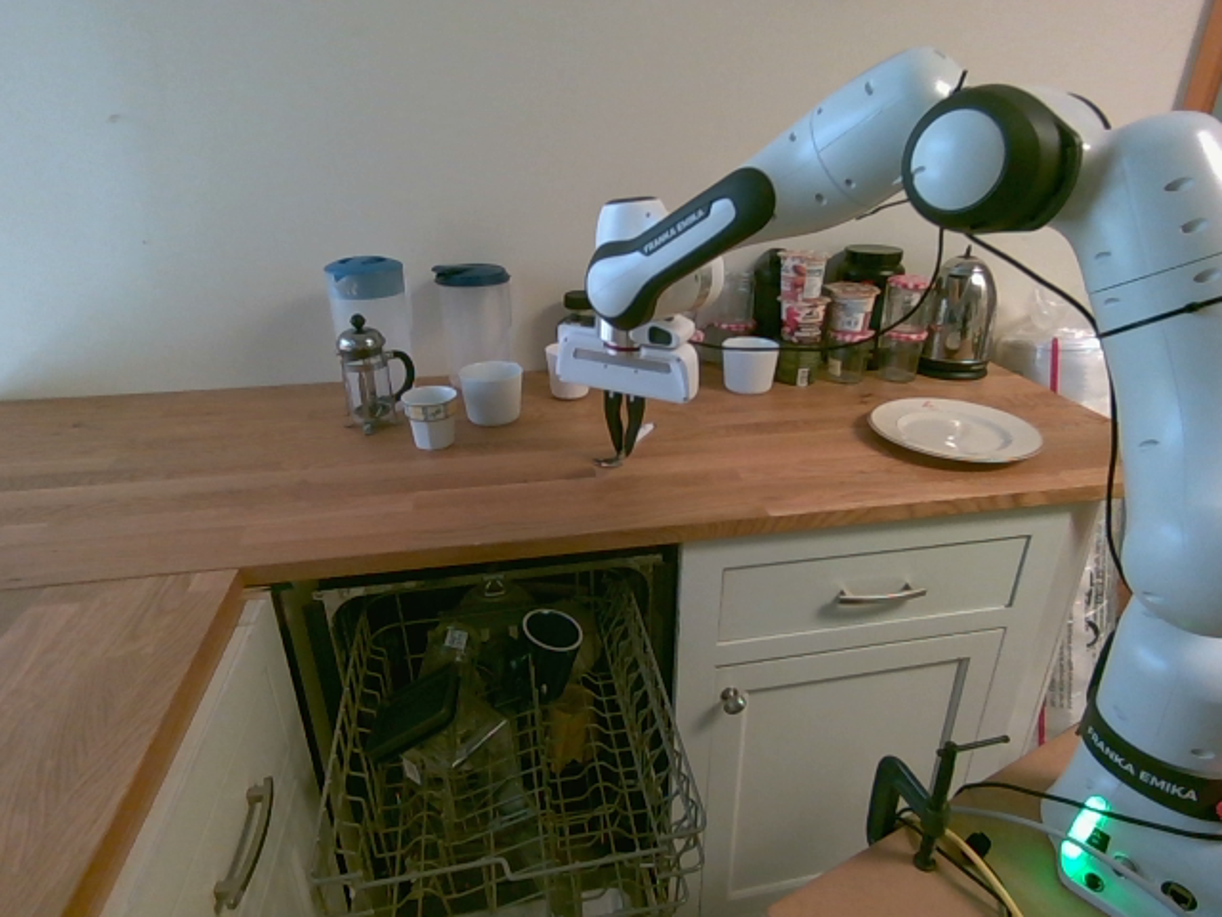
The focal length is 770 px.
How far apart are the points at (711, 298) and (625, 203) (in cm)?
15.3
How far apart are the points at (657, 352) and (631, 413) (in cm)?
11.0
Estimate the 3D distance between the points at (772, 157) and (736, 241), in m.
0.08
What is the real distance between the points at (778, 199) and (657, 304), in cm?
17.9
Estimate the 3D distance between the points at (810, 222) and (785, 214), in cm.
2.8
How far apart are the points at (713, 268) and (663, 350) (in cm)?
13.2
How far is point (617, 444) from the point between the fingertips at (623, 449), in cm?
1.7
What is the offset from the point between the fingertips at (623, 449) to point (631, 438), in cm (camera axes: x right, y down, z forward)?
1.0, -1.6, -2.5
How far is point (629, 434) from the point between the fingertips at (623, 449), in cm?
3.5
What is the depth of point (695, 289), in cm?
88.0
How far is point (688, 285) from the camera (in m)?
0.87
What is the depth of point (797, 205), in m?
0.72
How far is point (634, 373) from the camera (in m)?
1.02
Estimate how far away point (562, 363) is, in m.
1.06
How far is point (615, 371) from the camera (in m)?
1.03
